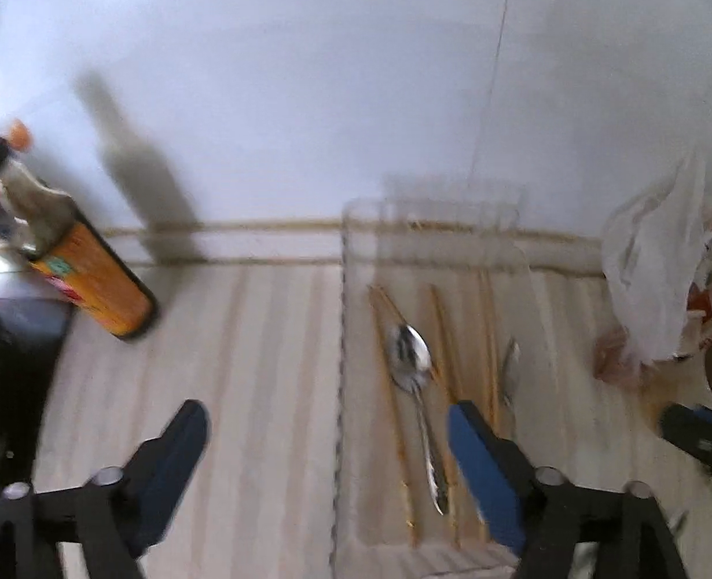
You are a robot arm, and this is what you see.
### distance from camera to point 197,255?
Depth: 36.3 cm.

### distance from camera to point 101,544?
Depth: 4.1 cm.

### distance from camera to point 310,214?
Depth: 32.7 cm.

### distance from camera to point 211,465?
Depth: 26.0 cm.

### distance from camera to point 540,270?
Depth: 35.4 cm.

### distance from camera to point 359,476?
Depth: 26.0 cm.

### Compute the norm of the vector from point 211,465 to point 197,255.
Just about 22.2 cm.

